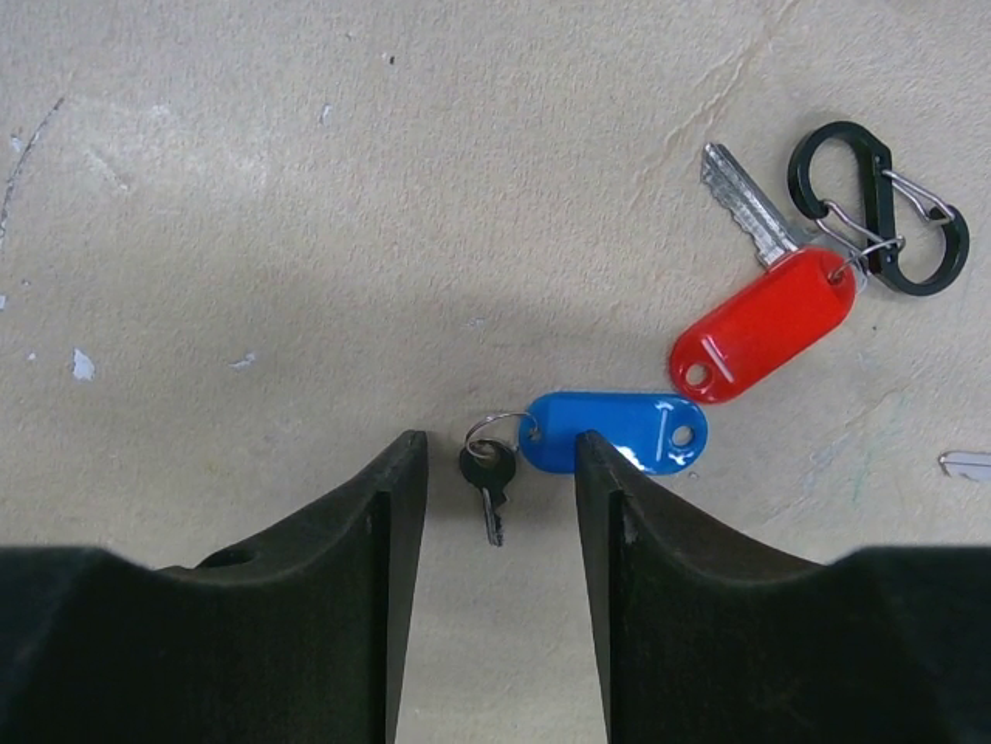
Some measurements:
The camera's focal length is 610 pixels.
Cropping away the half of the image without the silver key at x=744, y=200, which half would be kept, right or left?
right
Splitting the image with a vertical line between the black S-shaped carabiner and the small black-headed key at x=488, y=470, is the black S-shaped carabiner in the left or right part?
right
If the gripper drifted off the small black-headed key at x=488, y=470 and ended up over the red tag at x=762, y=326, which way did it drift, right or left?
right
Suppose the planner mirrors the frame horizontally. Which side, right or left, holds the red tag at x=762, y=326?
left
